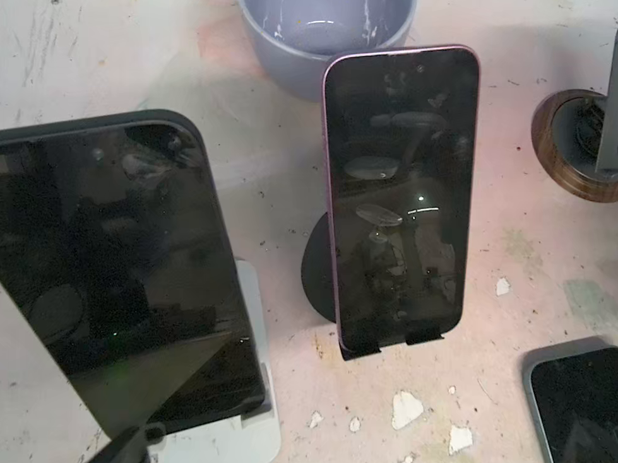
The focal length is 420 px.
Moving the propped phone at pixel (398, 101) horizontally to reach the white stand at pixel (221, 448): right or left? left
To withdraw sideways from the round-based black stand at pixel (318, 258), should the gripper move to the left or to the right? right
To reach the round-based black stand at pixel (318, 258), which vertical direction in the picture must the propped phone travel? down
